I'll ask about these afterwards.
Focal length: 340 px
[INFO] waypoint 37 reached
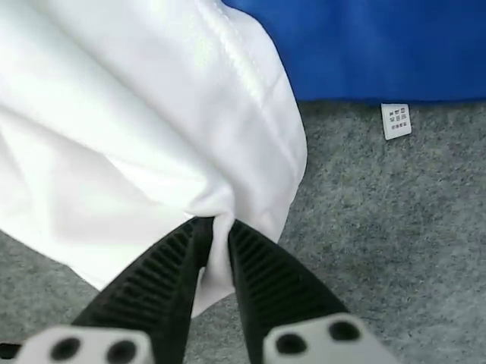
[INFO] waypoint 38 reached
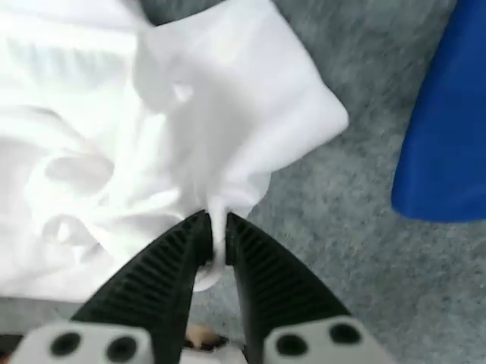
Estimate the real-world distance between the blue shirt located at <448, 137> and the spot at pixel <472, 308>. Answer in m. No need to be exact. approx. 0.15 m
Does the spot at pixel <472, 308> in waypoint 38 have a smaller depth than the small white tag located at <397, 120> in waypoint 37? nope
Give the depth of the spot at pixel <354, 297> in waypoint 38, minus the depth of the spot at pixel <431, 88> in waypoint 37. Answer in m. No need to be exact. 0.07 m
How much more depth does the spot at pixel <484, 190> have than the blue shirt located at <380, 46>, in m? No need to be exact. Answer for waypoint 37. approx. 0.04 m
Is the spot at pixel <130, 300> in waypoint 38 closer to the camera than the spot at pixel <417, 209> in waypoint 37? yep
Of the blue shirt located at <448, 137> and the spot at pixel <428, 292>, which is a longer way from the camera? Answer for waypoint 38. the spot at pixel <428, 292>
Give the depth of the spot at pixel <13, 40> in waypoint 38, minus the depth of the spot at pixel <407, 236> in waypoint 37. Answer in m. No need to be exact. -0.07 m
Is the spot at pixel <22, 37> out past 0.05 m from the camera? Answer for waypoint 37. yep
